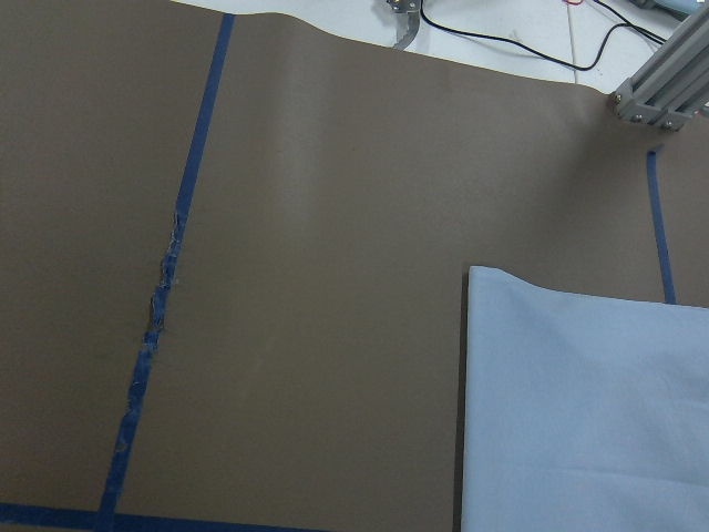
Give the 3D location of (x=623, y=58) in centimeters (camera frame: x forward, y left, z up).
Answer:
(67.7, -35.3, 27.8)

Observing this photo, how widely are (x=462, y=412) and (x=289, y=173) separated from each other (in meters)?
0.218

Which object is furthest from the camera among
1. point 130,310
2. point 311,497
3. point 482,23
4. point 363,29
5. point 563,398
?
point 482,23

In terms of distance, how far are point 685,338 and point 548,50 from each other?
415 mm

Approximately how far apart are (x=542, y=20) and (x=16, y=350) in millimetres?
691

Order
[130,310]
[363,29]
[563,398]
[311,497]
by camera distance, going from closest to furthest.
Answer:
[311,497] → [130,310] → [563,398] → [363,29]

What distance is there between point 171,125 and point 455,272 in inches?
9.68

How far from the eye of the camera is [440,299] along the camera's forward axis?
0.385 meters

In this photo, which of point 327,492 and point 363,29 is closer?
point 327,492

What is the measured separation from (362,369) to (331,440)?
2.01 inches

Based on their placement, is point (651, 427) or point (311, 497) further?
point (651, 427)

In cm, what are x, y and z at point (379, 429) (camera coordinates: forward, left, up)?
(34.2, -1.6, -10.6)

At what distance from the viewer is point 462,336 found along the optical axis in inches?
14.87

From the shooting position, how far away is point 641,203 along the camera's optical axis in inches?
17.95

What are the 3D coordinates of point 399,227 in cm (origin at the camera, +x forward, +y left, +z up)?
(40.1, -3.4, 3.2)

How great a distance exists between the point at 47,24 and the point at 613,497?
1.811 ft

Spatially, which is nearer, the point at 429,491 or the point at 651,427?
the point at 429,491

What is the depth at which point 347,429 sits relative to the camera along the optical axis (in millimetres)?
338

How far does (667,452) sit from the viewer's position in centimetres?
37.3

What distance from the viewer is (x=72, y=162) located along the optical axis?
0.370 meters

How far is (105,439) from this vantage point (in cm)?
31.0

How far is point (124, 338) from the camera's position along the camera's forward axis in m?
0.333

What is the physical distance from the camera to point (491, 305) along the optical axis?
391mm
